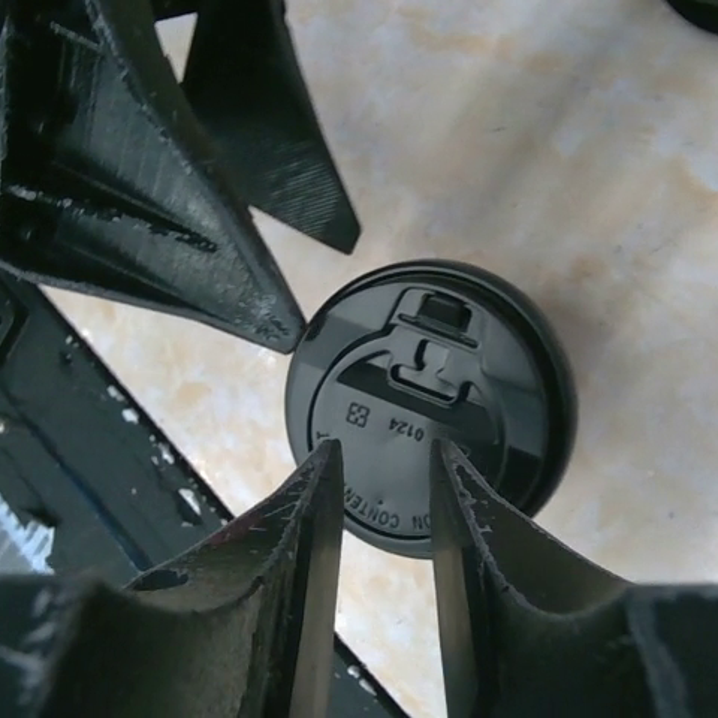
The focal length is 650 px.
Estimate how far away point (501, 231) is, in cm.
28.0
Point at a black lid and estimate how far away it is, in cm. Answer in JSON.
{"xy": [428, 355], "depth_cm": 18.0}
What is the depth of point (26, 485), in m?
0.391
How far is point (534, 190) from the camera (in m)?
0.274
